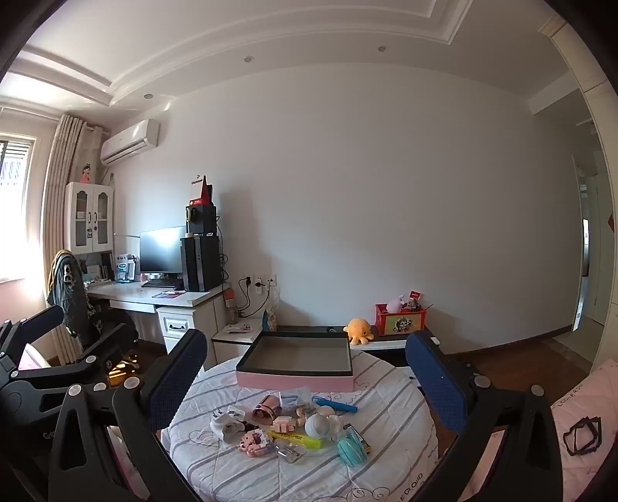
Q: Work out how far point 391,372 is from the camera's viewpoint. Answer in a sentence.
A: Along the camera's viewing axis, point 391,372 is 1.8 feet out.
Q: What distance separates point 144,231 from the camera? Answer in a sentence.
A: In camera coordinates, point 144,231 has a depth of 6.1 feet.
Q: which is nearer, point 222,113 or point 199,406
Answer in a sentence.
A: Comparing how far point 222,113 and point 199,406 are from the camera, the nearer is point 199,406.
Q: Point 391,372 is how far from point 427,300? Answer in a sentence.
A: Point 427,300 and point 391,372 sit about 4.3 feet from each other.
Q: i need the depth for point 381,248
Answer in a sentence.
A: Point 381,248 appears at a camera distance of 5.4 feet.
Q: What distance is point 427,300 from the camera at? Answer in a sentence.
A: Relative to the camera, point 427,300 sits at a depth of 5.4 feet.
